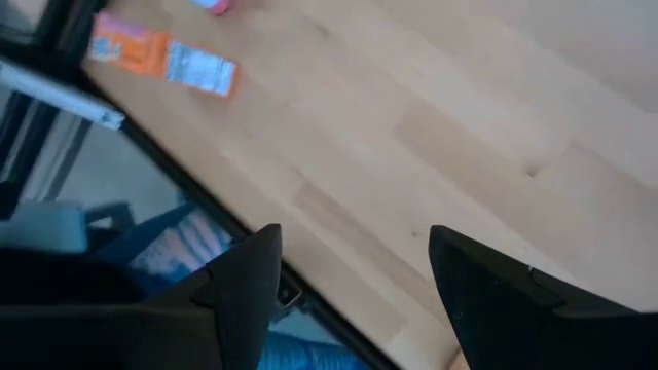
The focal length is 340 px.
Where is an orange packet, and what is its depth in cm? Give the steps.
Pixel: (142, 50)
Opposite edges: (156, 78), (170, 35)
Apparent span = sqrt((170 - 156)^2 + (78 - 35)^2) = 45 px
Physical span ≈ 3.9 cm
Distance = focal length * physical span / apparent span = 340 * 3.9 / 45 = 29.5 cm
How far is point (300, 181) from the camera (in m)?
0.379
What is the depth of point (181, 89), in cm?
42.2
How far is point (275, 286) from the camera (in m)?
0.098
